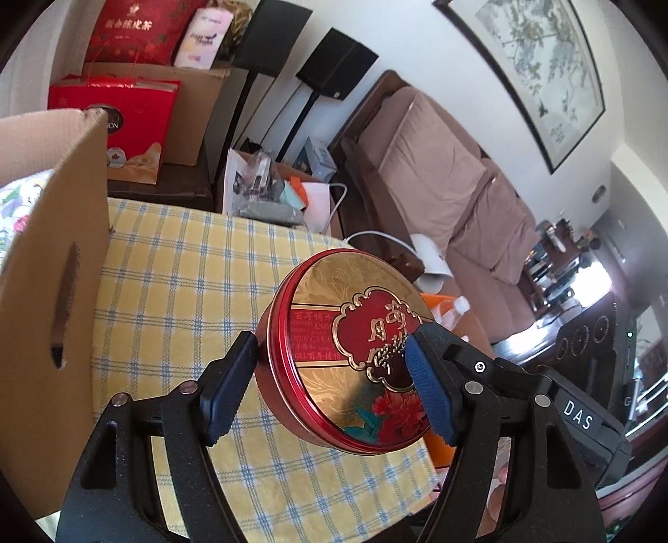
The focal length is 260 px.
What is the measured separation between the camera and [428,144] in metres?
0.827

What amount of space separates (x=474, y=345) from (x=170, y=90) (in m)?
0.837

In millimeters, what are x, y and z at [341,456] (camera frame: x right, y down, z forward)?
(10, 184, 204)

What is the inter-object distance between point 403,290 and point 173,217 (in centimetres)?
27.2

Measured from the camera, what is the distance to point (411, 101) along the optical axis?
766 mm

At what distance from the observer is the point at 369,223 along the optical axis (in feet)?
2.104

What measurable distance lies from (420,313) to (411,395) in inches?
1.98

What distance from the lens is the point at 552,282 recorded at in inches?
78.02

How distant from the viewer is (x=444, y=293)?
94.8 centimetres

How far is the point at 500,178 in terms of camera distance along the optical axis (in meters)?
1.124

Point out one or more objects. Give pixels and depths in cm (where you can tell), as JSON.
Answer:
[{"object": "cardboard box", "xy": [54, 267]}, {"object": "yellow checked counter", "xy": [180, 272], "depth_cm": 23.5}]

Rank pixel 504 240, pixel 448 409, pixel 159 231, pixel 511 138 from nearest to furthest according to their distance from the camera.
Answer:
pixel 448 409, pixel 159 231, pixel 511 138, pixel 504 240

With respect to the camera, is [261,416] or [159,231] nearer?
[261,416]

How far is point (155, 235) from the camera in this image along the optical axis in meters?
0.238

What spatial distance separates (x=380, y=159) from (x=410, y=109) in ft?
0.749

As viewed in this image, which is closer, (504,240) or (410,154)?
(410,154)

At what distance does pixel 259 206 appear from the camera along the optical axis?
0.542 meters

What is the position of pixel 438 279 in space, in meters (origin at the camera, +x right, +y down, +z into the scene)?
(0.380, 0.037, 0.860)
